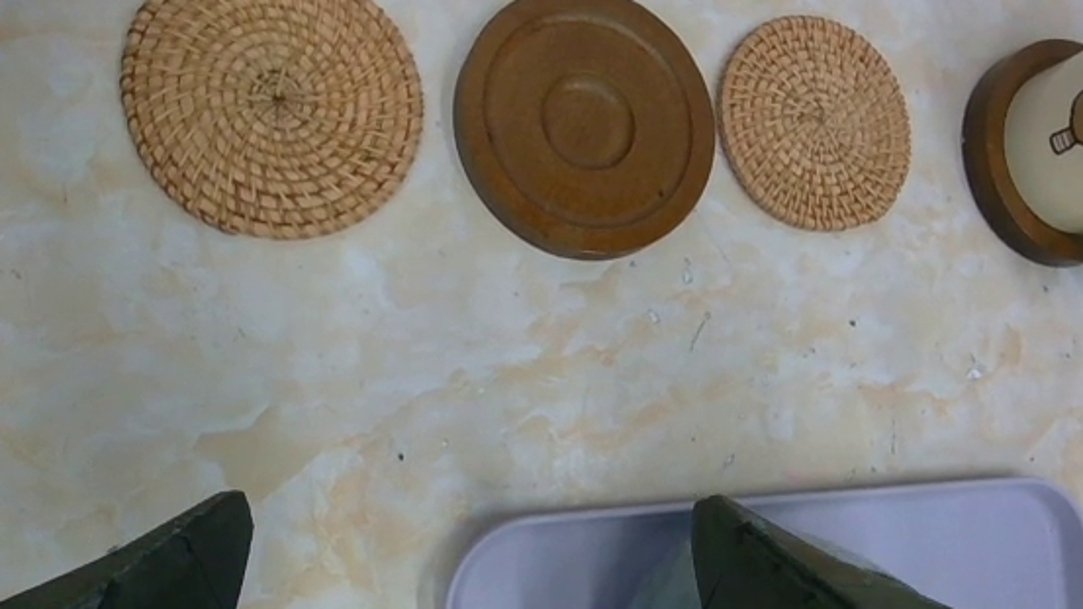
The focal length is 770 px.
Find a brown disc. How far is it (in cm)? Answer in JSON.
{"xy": [584, 112], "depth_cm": 30.4}
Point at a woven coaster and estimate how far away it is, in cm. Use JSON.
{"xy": [271, 87], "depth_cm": 27.5}
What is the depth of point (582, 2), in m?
0.302
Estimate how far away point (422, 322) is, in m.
0.289
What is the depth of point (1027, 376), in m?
0.361
